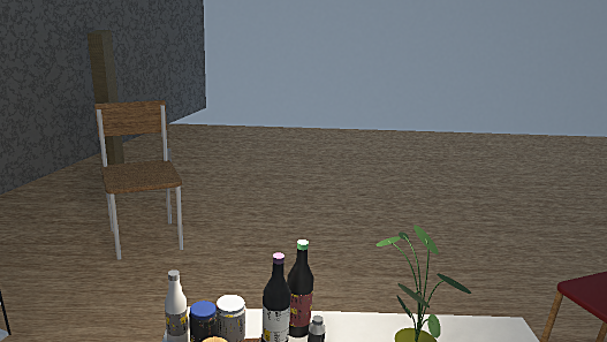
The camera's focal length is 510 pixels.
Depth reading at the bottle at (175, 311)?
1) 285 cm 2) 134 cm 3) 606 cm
2
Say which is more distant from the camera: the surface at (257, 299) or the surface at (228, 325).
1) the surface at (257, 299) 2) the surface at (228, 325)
1
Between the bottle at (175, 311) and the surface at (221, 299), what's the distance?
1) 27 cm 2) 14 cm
2
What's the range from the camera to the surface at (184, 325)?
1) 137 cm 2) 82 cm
1
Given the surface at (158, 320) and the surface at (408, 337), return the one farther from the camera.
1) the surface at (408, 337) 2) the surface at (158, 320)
2
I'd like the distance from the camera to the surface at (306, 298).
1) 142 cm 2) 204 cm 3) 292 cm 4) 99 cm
1
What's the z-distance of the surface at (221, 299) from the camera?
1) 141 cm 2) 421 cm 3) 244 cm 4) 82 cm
1
